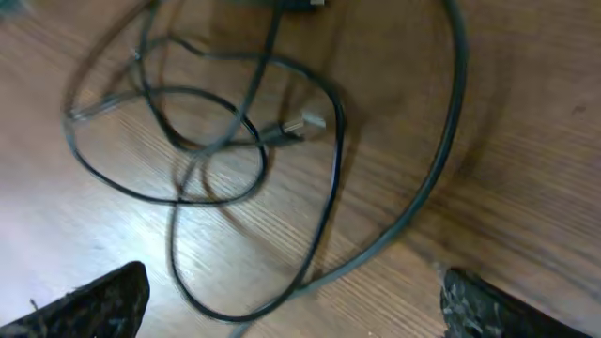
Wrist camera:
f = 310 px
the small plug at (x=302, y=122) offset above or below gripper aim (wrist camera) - Up by 2.9 centimetres.
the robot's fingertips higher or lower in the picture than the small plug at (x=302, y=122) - Lower.
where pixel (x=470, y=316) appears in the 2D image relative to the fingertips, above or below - Below.
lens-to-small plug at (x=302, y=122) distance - 15.0 centimetres.
